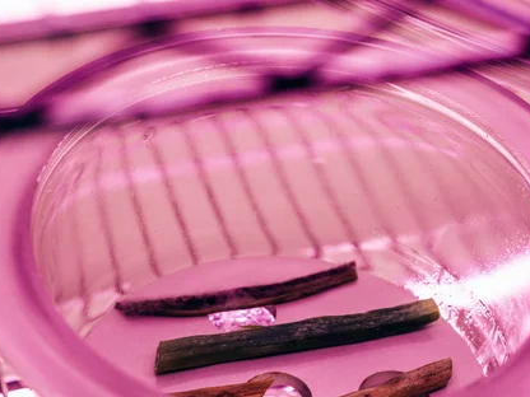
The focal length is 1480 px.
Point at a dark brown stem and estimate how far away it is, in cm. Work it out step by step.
Pixel: (292, 337)
Endpoints: (154, 360), (437, 312)
Apparent size = sqrt((437 - 154)**2 + (360 - 312)**2) = 287 px
Actual size ~ 13.0 cm
Distance from the camera = focal length * actual size / apparent size = 1480 * 13.0 / 287 = 67.0 cm
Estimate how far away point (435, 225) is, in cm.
72.4
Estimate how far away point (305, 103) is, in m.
0.694
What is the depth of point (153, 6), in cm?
70.6
